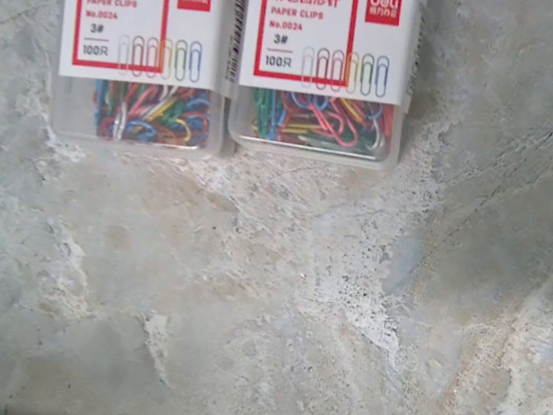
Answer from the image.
[request] Taking depth into account, what's the distance between the point at (x=111, y=187) and the point at (x=51, y=296), in millimetres?
[reply] approx. 42 millimeters
[request] The point at (x=35, y=133) — depth, in millimetres?
[reply] approx. 213 millimeters
[request] Give the 3D distance separating the point at (x=163, y=157) and the point at (x=35, y=133). Measure in millimetres.
[reply] approx. 51 millimeters
[request] The point at (x=41, y=122) is how far from the point at (x=144, y=269), in millimetres?
[reply] approx. 61 millimeters
[request] Would you say the point at (x=163, y=157) lies more than 100 millimeters from where the camera is? Return a boolean.
[reply] true
[request] How far into the scene is the point at (x=41, y=122), counting from the camera, in millimetres?
[reply] approx. 213 millimeters
[request] Find the depth of the point at (x=222, y=7). Measure in millimetres.
[reply] approx. 173 millimeters
